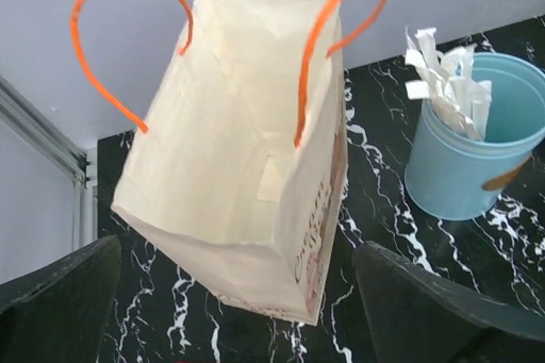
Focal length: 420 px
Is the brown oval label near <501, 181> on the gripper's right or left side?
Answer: right
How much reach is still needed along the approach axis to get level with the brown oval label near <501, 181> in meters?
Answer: 0.190 m
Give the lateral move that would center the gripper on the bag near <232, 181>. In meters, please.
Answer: 0.011 m left
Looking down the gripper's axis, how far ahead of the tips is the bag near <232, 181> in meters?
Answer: 0.243 m
